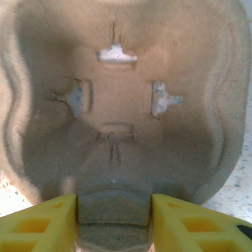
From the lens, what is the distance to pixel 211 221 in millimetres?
69

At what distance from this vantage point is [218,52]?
0.084m

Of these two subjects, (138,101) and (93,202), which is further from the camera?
(138,101)

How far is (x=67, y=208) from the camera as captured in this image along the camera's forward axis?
75 millimetres

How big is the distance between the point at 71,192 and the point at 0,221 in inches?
1.15

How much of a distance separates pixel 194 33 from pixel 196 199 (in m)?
0.070

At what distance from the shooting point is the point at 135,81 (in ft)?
0.398

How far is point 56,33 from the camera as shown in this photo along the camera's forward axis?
96mm

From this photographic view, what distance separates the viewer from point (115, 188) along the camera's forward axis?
84 millimetres

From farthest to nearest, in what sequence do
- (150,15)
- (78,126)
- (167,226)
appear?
1. (78,126)
2. (150,15)
3. (167,226)

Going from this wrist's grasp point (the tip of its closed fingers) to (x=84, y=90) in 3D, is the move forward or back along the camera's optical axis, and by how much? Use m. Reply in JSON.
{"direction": "forward", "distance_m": 0.027}

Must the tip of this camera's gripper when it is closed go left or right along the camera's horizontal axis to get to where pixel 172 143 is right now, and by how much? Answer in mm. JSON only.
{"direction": "right", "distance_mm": 29}

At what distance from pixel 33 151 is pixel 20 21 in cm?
5.5

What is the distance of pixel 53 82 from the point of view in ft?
0.325

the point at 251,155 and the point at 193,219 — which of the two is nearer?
the point at 193,219

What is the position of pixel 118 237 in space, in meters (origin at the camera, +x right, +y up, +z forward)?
(-0.003, -0.046, 0.084)

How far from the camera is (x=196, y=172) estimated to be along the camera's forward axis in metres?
0.090

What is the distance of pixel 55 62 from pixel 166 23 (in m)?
0.055

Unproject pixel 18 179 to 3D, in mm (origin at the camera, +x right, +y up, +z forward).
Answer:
(-46, -23, 85)

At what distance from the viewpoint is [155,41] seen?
0.342ft

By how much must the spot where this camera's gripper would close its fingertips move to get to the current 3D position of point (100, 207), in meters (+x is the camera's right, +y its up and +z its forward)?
(-0.005, 0.003, -0.010)

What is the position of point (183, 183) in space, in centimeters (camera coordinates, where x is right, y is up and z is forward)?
(2.4, -2.5, 9.0)

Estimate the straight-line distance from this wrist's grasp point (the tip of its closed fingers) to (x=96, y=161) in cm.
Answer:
2.1

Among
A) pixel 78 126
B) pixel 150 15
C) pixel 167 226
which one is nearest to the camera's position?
pixel 167 226

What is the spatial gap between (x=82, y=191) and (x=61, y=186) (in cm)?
1.2

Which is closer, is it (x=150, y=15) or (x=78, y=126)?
(x=150, y=15)

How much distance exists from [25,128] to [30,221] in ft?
0.124
